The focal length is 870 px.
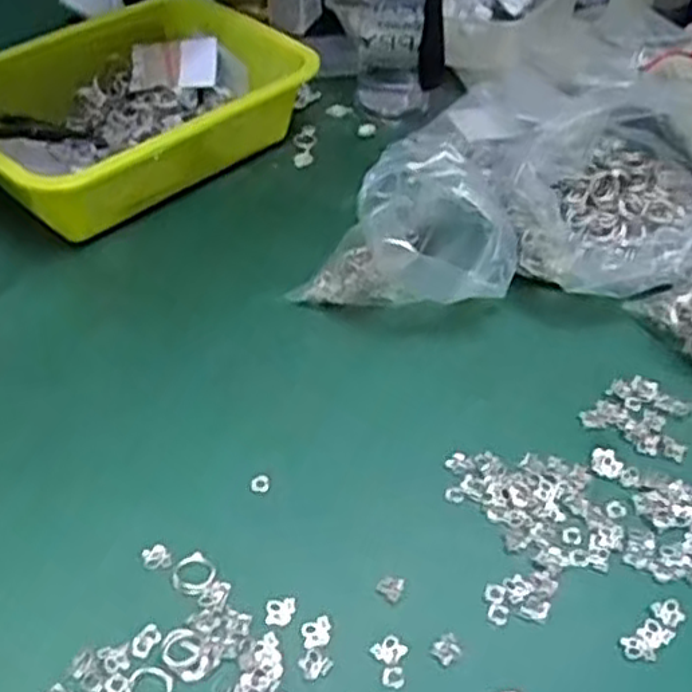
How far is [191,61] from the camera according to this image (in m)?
0.744

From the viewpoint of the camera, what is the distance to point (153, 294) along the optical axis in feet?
1.907

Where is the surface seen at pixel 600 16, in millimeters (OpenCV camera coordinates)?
(228, -296, 790)

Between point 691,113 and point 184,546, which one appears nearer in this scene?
point 184,546

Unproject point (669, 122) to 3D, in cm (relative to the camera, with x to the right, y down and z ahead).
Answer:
(22.2, -15.3, 60.4)

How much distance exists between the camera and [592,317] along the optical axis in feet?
1.864

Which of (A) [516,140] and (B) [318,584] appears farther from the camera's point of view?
(A) [516,140]

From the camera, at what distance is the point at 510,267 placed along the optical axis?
0.537 metres

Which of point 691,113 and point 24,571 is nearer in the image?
point 24,571

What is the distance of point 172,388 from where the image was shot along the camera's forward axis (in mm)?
540

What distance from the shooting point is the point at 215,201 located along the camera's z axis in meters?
0.664

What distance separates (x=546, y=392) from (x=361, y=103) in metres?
0.340

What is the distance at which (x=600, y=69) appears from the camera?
2.479 feet

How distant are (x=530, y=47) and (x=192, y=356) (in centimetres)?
44.0

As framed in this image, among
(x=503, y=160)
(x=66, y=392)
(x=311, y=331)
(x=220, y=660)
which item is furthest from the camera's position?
(x=503, y=160)

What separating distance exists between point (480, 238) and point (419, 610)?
0.249 m

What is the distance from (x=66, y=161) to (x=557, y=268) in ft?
1.257

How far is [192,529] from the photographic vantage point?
0.454m

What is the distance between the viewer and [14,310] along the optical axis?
0.554 meters

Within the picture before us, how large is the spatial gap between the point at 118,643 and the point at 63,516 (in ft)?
0.274

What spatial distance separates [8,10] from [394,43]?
1.793ft

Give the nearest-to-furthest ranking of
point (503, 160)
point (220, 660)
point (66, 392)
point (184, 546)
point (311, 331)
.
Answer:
point (220, 660) → point (184, 546) → point (66, 392) → point (311, 331) → point (503, 160)

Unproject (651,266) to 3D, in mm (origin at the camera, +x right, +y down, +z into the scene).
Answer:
(194, -51, 558)
